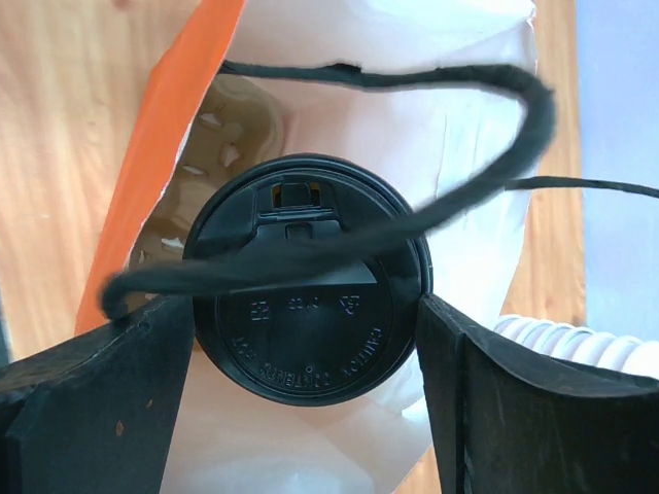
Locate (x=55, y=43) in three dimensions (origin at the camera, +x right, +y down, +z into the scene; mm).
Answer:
(-204, -151, 321)

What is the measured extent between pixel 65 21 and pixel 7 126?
90 mm

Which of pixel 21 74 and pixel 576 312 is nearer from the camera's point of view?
pixel 21 74

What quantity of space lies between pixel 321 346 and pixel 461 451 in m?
0.058

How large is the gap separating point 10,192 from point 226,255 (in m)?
0.265

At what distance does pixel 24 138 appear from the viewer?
316mm

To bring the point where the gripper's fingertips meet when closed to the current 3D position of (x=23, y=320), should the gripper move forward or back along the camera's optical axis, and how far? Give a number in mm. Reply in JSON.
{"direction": "forward", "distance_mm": 174}

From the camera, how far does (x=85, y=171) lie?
337 mm

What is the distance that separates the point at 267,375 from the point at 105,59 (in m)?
0.310

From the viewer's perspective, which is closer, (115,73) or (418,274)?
(418,274)

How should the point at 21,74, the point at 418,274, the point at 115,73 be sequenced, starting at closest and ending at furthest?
the point at 418,274, the point at 21,74, the point at 115,73

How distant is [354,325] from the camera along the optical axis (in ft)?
0.474

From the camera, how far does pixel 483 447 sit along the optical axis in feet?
0.278

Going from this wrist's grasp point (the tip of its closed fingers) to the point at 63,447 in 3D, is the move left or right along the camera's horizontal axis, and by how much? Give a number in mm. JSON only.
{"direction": "left", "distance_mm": 37}

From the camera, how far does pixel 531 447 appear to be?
65mm

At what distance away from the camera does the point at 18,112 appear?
31.3cm

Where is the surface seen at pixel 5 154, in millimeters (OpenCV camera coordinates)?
(-234, -66, 311)

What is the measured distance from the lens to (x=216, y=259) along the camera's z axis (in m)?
0.142

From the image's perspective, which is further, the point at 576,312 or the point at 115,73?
the point at 576,312

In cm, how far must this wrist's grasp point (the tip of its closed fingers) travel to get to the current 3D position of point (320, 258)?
1.6

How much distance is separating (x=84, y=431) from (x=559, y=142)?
2.203 ft

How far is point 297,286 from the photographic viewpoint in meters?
0.144

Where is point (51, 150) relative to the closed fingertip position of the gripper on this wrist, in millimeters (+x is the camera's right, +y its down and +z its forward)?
(-200, -89, 176)

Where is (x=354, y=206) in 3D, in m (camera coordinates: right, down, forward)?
(0.008, -0.013, 0.145)

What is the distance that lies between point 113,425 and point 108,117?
1.032 ft

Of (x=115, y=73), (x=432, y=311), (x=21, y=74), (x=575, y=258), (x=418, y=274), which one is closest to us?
(x=432, y=311)

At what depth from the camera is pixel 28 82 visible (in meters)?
0.315
